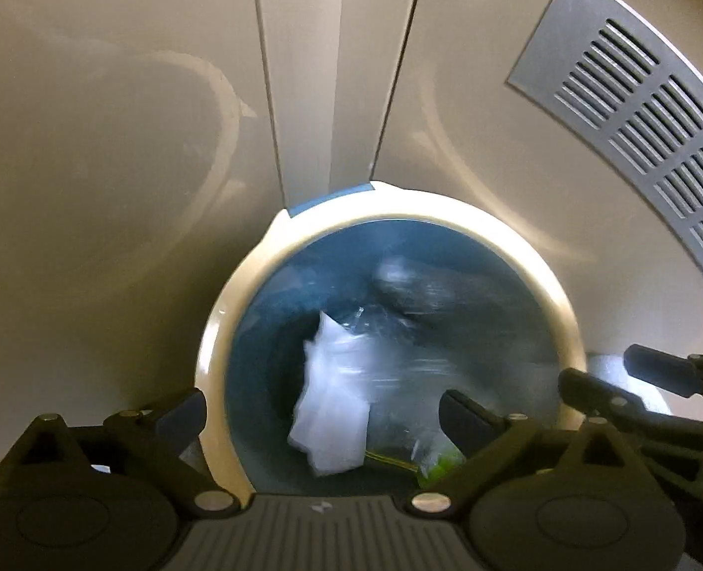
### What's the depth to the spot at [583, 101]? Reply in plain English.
From the lens, the spot at [583, 101] is about 155 mm away.

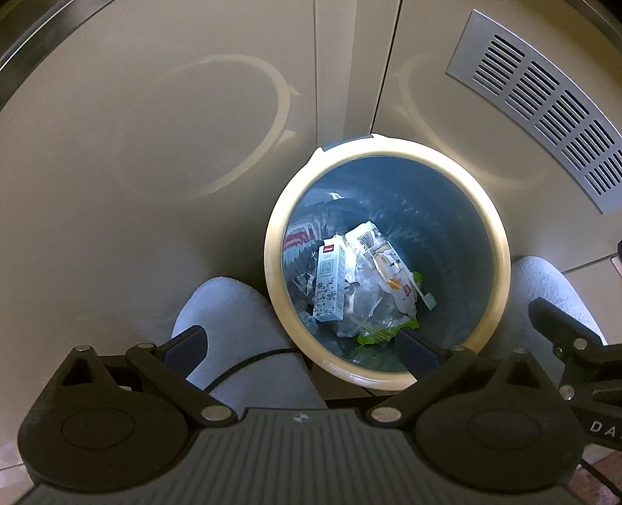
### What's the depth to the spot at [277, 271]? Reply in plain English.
From the lens, the spot at [277, 271] is about 349 mm away.

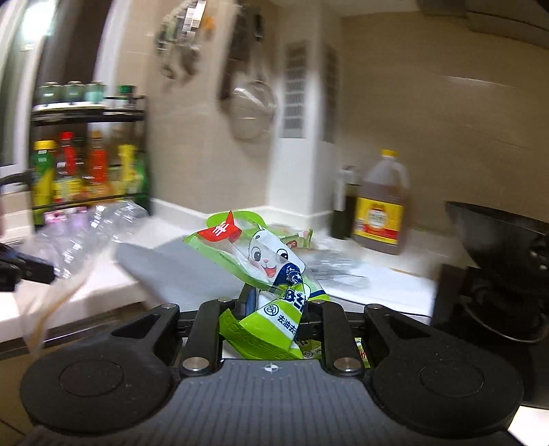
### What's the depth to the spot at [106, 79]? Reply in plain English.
From the lens, the spot at [106, 79] is about 719 mm away.

